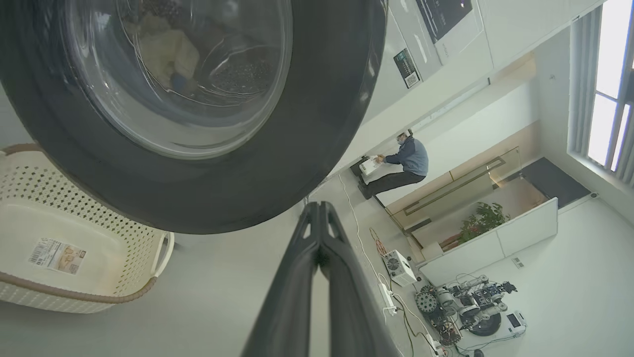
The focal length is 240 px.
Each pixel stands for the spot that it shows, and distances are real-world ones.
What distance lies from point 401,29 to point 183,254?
0.70 m

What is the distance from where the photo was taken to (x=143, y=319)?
1.563 ft

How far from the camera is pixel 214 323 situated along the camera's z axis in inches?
23.45

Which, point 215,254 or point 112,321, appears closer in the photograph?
point 112,321

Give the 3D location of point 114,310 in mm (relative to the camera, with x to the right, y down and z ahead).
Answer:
(-388, 263, 444)

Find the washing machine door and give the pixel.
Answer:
(327, 124)

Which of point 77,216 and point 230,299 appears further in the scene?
point 230,299

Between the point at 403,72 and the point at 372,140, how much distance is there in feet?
2.93

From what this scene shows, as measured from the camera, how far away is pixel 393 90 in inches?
16.03

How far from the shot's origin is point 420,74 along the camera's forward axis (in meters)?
0.40

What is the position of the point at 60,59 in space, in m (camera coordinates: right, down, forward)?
(-0.334, -0.148, 0.292)

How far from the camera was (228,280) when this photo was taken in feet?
2.32

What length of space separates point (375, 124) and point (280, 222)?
66.8 cm

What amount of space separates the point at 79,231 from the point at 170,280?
0.22 meters

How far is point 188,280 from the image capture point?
60.6cm

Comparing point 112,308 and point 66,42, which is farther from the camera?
point 112,308

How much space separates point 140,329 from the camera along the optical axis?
0.46 meters

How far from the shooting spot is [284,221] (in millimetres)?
1165

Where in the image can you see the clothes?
[166, 51]
